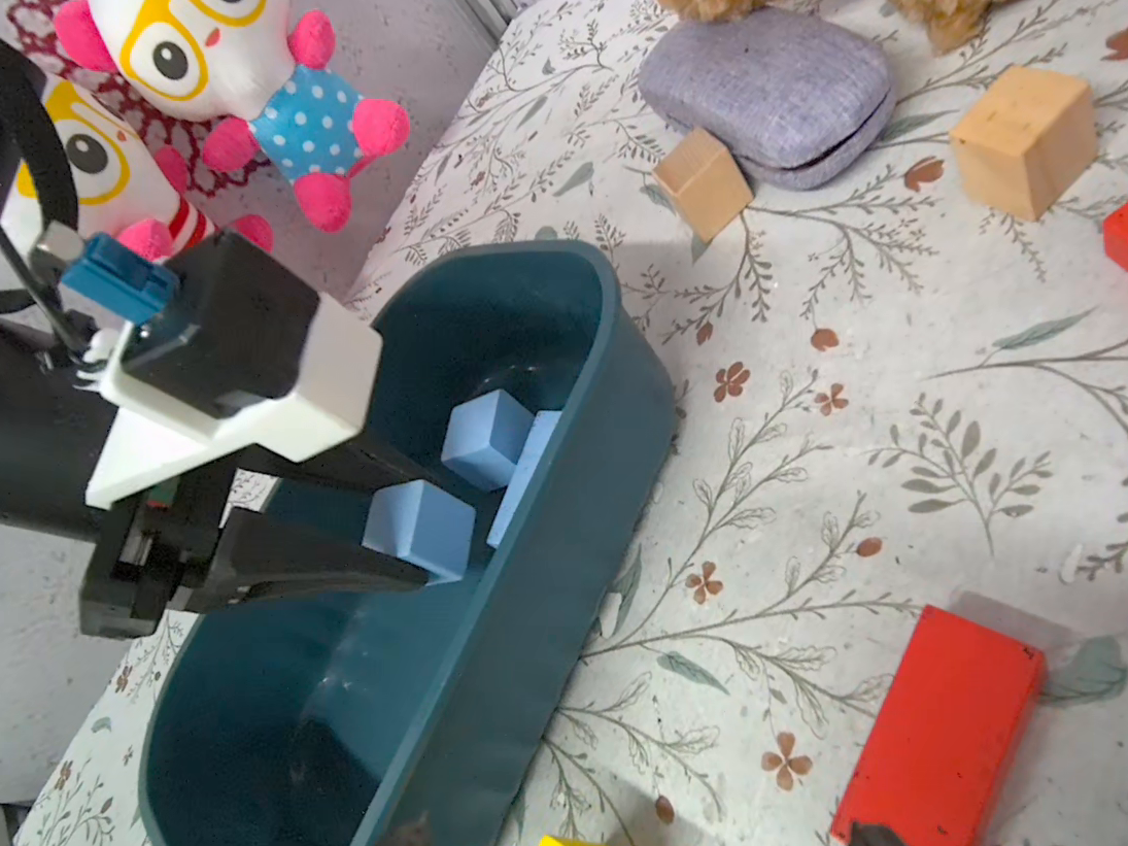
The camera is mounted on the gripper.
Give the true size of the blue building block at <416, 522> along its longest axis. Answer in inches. 1.7 inches
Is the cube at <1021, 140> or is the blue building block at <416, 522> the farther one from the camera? the blue building block
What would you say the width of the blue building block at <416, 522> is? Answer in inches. 1.1 inches
